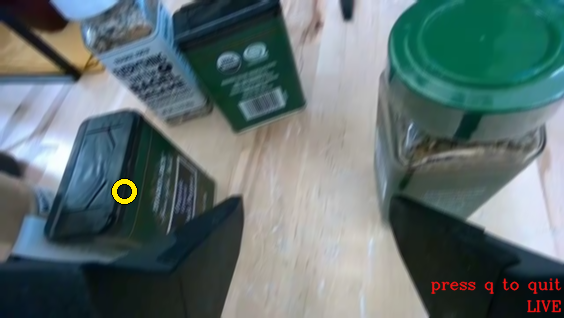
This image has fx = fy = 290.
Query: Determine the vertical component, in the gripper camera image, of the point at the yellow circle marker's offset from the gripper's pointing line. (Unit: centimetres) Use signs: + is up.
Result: +0.7
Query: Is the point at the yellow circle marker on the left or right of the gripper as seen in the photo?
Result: left
